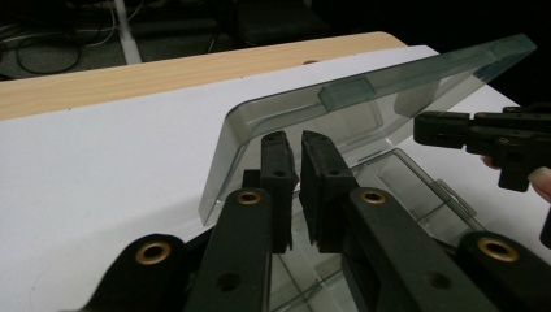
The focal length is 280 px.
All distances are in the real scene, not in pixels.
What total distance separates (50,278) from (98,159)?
0.348ft

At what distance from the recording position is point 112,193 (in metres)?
0.239

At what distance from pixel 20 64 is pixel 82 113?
4.310ft

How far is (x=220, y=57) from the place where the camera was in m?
0.429

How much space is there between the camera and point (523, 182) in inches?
7.61

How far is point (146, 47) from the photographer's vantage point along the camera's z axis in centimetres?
143.5

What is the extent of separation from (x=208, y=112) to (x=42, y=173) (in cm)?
16.2

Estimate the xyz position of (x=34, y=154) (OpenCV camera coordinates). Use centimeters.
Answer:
(-21.7, -0.2, 25.1)

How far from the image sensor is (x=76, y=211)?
22.4 centimetres

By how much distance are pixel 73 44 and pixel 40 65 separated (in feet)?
0.632

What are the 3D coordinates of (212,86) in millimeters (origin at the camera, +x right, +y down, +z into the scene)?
(-79, -88, 354)

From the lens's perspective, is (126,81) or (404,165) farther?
(126,81)

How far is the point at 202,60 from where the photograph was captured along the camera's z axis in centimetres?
41.8

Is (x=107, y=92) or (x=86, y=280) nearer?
(x=86, y=280)

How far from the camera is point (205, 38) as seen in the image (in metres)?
1.584

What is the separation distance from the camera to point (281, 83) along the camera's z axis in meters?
0.381

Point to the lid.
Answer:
(390, 91)

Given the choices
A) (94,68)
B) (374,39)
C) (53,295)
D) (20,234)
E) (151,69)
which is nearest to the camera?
(53,295)
